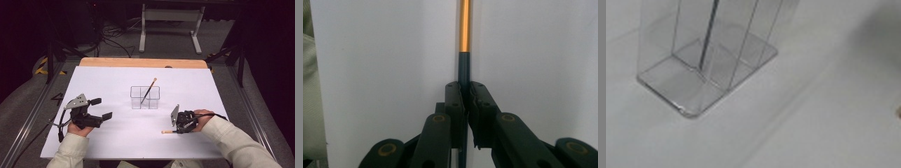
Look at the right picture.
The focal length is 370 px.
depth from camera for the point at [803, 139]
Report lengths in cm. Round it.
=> 28 cm
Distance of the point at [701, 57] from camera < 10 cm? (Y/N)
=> N
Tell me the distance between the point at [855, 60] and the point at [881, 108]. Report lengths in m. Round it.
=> 0.06 m
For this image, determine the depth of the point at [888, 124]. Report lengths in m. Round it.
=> 0.32 m
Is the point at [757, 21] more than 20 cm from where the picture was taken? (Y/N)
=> Y
